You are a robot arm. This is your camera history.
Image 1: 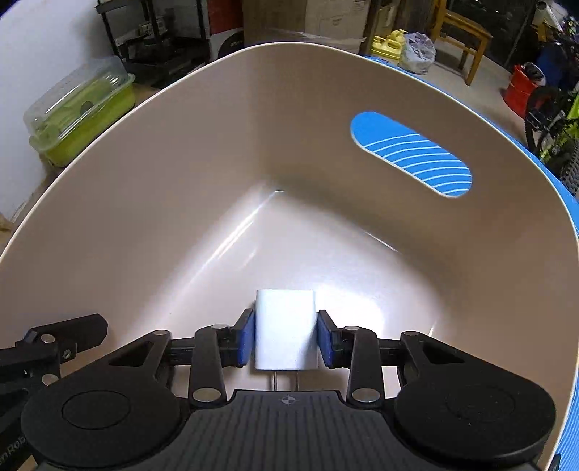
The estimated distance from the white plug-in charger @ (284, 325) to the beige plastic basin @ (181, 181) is 10 cm.
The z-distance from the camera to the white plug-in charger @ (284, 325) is 14 cm.
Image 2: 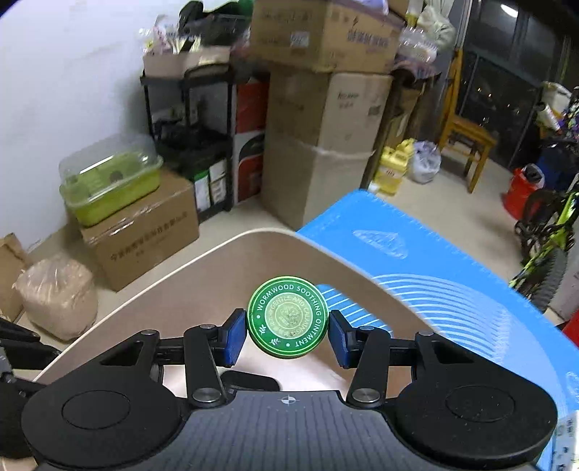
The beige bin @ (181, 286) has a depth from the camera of 19 cm.
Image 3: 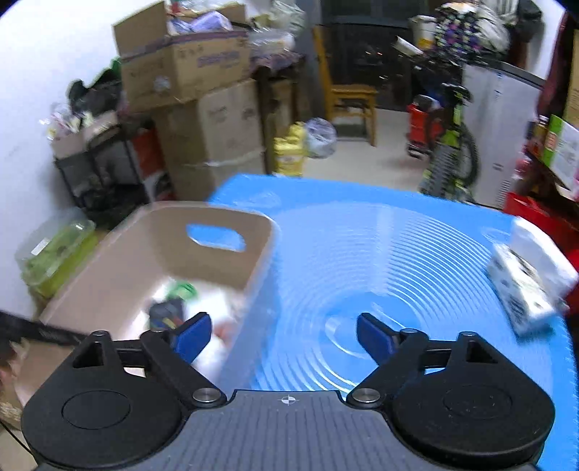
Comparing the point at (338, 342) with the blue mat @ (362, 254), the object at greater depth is the blue mat @ (362, 254).
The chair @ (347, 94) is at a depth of 163 cm.
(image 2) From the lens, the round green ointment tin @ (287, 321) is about 14 cm away.
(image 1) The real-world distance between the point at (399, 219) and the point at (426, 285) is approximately 6 cm.
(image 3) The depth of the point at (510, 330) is 27 cm.
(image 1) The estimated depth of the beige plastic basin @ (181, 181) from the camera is 14 cm.
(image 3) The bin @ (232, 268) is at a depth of 35 cm.
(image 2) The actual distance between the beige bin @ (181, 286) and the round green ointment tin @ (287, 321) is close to 9 cm.
